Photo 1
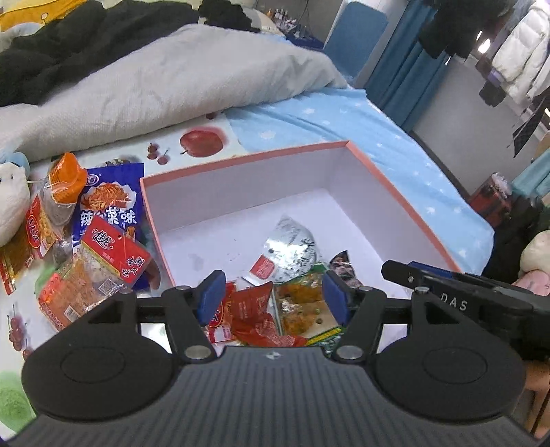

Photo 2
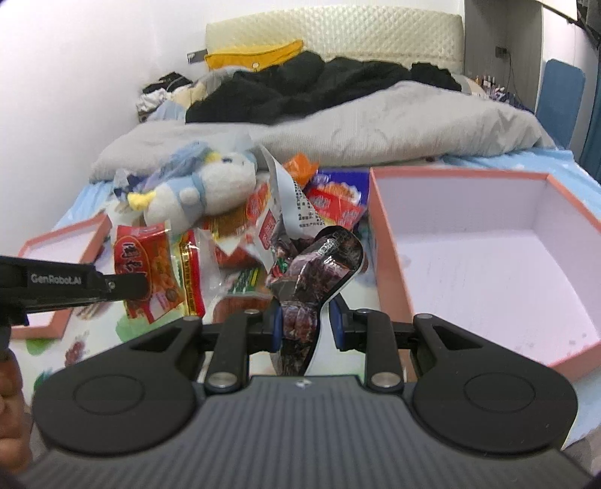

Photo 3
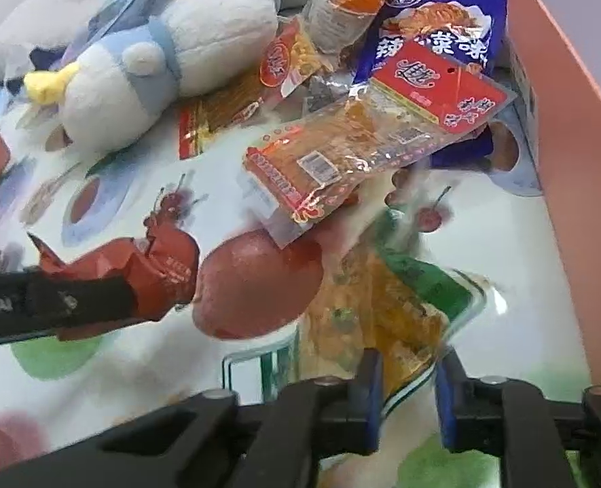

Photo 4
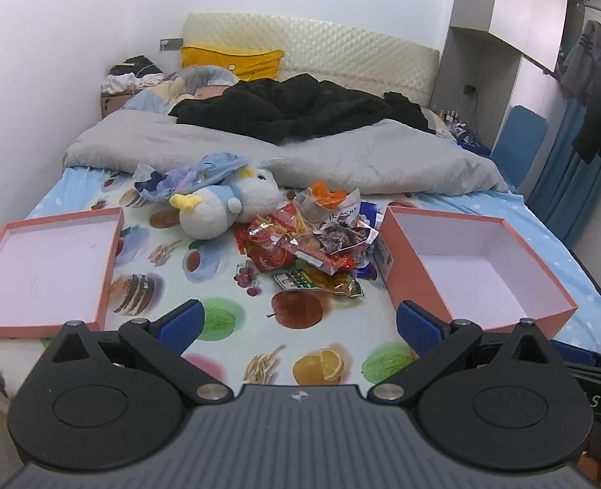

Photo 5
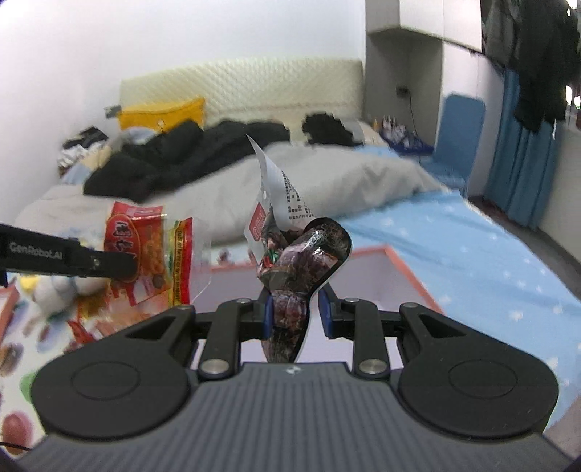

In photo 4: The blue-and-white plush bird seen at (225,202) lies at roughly 21.1 inches from the camera.
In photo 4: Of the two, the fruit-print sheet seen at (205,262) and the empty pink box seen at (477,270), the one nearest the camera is the fruit-print sheet.
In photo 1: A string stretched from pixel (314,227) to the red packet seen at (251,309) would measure 8.0 inches.
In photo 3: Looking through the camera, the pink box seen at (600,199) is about 6.2 inches away.
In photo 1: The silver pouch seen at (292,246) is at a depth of 15.4 inches.
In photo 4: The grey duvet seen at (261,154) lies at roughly 28.8 inches from the camera.
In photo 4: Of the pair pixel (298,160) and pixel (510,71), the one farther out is pixel (510,71).
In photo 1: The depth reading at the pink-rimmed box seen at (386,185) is 14.7 inches.
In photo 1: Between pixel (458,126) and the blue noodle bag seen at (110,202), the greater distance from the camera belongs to pixel (458,126).
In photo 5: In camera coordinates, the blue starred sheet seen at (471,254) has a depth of 21.8 inches.
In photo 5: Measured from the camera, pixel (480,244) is 23.3 inches away.
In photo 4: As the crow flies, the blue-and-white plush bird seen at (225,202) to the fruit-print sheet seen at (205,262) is 4.5 inches.
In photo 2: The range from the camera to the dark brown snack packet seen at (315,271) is 5.2 inches.
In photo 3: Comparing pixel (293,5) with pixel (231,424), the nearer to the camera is pixel (231,424).
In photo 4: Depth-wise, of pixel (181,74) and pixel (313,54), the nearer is pixel (181,74).
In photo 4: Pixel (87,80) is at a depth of 45.9 inches.
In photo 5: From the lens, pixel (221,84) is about 64.0 inches away.
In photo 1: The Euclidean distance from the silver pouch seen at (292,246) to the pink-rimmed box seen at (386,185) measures 6.9 inches.
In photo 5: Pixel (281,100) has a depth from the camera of 68.4 inches.
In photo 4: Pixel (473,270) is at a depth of 24.1 inches.
